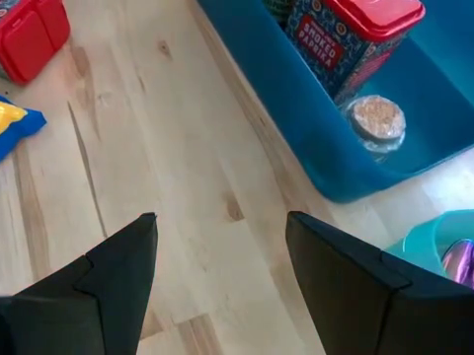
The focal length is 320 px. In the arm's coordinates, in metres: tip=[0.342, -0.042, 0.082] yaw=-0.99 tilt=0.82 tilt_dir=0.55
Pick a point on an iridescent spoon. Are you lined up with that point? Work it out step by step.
Iridescent spoon: at (467, 262)
Spot straight below the gripper: (210, 276)
Gap right in the image ≈ 0.124 m
Gap up in the image ≈ 0.000 m
Image right, in the arm's axes = (cos(yaw), sin(yaw)) = (cos(-0.99), sin(-0.99)) = (0.549, -0.836)
Image up, in the arm's axes = (-sin(yaw), cos(yaw)) = (0.836, 0.549)
Move = gap right × image right + gap up × image up = 0.124 × (0.549, -0.836) + 0.000 × (0.836, 0.549) = (0.068, -0.104) m
Target = tip + move = (0.342, -0.042) + (0.068, -0.104) = (0.410, -0.146) m
Distance to move = √(0.068² + (-0.104)²) = 0.124 m
Lined up (within 0.02 m)? 0.124 ≥ 0.02, so no
